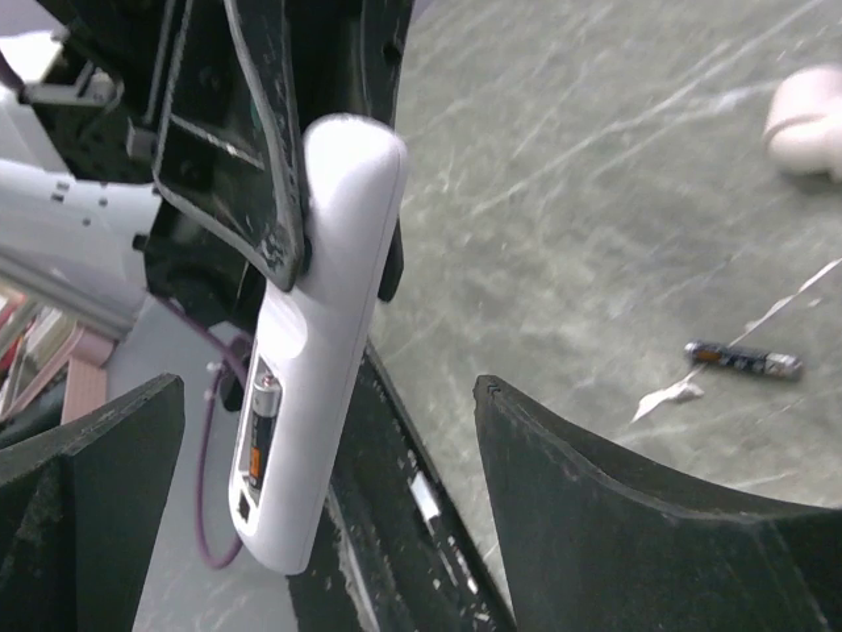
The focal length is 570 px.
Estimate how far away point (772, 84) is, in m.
0.306
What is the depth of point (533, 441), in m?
0.099
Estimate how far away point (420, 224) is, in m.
0.455
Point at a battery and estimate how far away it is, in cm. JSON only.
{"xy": [754, 361], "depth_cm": 24.5}
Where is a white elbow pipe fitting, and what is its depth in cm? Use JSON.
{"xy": [832, 119], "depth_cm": 24.2}
